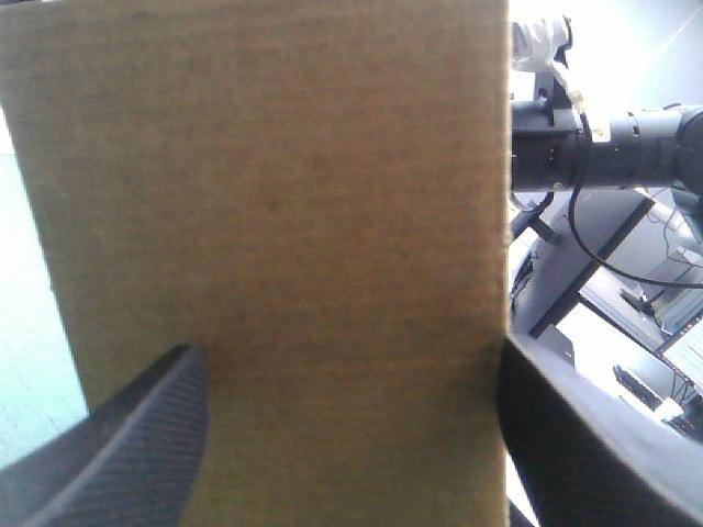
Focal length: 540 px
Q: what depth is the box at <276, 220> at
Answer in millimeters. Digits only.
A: 109
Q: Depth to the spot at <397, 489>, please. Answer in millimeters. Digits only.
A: 126
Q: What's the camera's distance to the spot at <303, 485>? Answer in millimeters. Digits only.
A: 127
